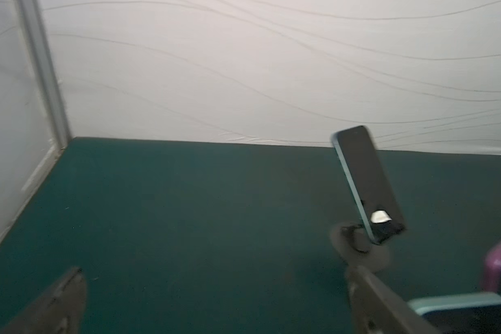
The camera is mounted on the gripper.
Is less or more of the phone found on the photo's right half than on its left half? More
To remove the phone from the shot by discarding one half, left or right, which half goes? Right
In a list sorted by decreasing x-coordinate, would an object exactly at the image centre come before or after the black stand near (359, 252)? After
